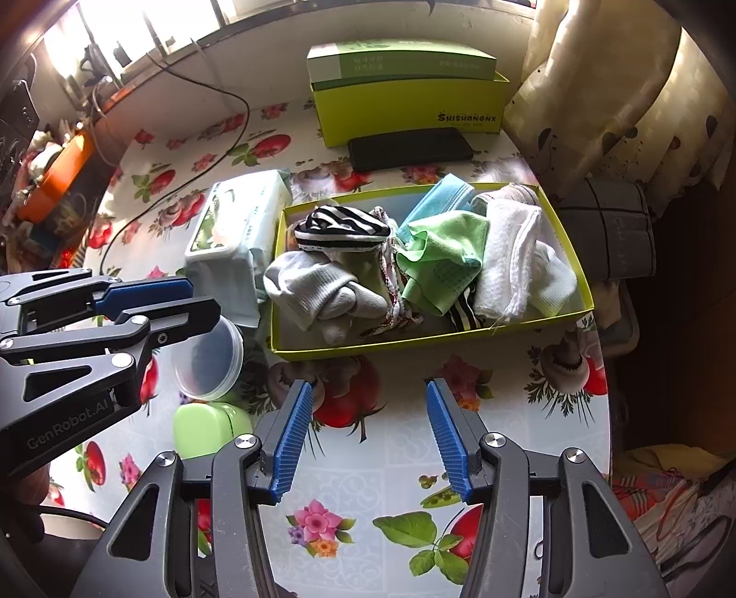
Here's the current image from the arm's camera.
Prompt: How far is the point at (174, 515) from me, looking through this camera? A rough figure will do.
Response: 0.04 metres.

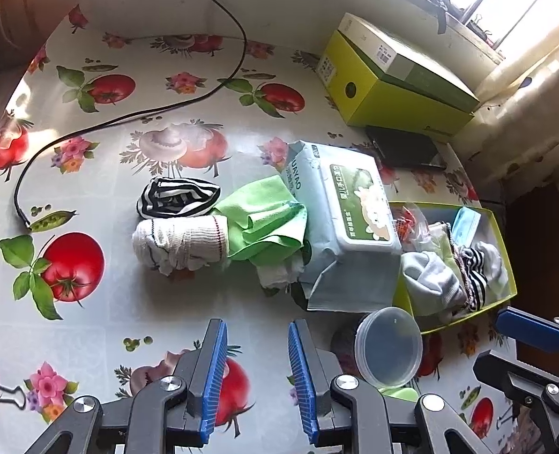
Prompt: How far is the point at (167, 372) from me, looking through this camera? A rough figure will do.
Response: 0.20 metres.

